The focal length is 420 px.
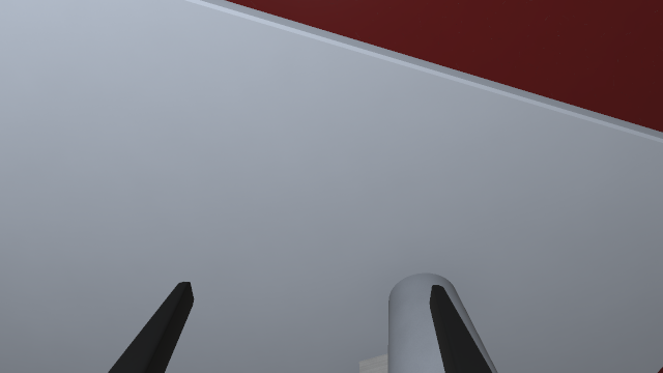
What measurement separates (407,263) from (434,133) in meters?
0.10

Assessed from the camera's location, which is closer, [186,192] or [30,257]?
[186,192]

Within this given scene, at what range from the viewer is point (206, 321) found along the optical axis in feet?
1.11

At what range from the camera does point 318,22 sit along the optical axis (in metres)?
1.03

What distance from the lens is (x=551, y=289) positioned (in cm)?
31.5

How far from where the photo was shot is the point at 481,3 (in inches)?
39.48

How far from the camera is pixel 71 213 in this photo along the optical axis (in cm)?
29.4

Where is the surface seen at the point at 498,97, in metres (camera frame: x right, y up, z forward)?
(0.098, 0.052, 0.249)

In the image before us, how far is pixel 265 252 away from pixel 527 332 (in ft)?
0.71

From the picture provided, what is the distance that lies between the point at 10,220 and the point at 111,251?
7.0 centimetres

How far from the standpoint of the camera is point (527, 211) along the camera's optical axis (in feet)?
0.93

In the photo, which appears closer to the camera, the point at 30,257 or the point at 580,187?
the point at 580,187

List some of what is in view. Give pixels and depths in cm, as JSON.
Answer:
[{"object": "cup", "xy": [418, 325], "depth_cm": 26.3}]

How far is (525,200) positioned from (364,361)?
18.6 cm

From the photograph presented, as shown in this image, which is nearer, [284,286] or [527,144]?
[527,144]

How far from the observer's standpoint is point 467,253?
0.30 metres

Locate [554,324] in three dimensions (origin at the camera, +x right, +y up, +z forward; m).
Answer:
(0.175, -0.108, 0.331)

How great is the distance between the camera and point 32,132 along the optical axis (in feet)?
0.87
